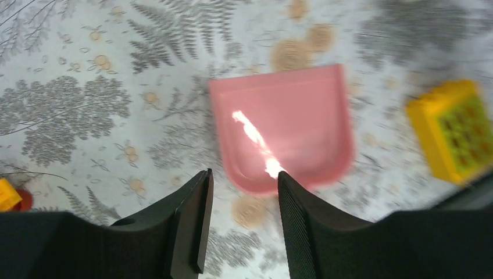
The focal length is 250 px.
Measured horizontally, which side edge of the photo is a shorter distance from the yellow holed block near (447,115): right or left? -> right
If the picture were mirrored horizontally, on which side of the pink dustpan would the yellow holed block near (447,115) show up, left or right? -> left
